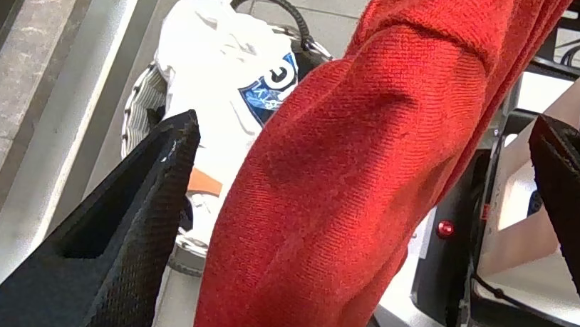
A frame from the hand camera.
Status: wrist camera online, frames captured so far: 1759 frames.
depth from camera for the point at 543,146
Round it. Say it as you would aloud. Twelve centimetres.
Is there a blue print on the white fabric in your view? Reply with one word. Yes
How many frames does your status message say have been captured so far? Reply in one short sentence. My status message says 1759 frames have been captured.
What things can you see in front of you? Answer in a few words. Red cloth, basket with white fabric, black gripper fingers, machinery, tiled floor
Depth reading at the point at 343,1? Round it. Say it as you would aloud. One hundred fifteen centimetres.
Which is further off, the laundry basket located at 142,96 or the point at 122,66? The point at 122,66.
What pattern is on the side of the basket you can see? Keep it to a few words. Dark and light stripes
